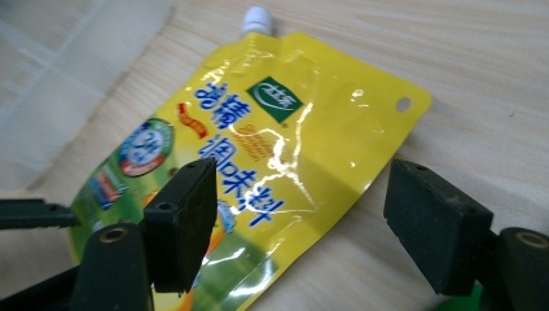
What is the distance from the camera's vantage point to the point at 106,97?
248 mm

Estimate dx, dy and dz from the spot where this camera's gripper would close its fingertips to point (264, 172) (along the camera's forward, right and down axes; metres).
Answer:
(0.035, -0.014, 0.003)

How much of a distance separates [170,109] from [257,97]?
0.064 m

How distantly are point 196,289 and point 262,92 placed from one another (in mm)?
111

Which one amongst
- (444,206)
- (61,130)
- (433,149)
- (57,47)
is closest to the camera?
(444,206)

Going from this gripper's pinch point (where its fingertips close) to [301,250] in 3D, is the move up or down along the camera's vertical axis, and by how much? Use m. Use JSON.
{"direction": "down", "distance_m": 0.037}

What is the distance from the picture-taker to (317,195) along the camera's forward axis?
13.7 cm

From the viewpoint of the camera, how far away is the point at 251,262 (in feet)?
0.440

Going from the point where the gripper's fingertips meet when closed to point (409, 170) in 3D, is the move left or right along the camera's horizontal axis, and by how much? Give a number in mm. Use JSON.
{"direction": "right", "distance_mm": 33}

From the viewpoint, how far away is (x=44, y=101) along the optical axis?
20.9 centimetres

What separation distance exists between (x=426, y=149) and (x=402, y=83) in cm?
3.5

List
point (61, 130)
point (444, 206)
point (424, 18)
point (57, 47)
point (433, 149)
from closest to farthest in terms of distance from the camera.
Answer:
point (444, 206)
point (433, 149)
point (424, 18)
point (57, 47)
point (61, 130)

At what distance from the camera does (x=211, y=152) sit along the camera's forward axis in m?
0.159

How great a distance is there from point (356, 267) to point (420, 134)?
7.3 cm

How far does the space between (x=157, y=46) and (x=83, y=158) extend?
0.378ft

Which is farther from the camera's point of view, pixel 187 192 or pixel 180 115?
pixel 180 115

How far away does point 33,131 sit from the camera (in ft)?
0.702

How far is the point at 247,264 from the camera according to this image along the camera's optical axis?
0.134 m

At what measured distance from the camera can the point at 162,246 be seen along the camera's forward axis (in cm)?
6.6

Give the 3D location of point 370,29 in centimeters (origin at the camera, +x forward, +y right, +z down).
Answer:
(17.5, 6.0, -7.9)

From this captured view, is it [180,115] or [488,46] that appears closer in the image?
[488,46]

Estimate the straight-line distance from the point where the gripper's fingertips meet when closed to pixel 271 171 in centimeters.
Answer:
3.6

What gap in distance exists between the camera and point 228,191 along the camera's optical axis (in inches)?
5.81

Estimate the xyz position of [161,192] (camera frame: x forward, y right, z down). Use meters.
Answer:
(0.074, -0.030, 0.010)

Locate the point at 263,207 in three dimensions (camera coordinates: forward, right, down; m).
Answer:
(0.140, -0.005, 0.026)

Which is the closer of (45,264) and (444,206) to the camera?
(444,206)

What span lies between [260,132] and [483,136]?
0.108 m
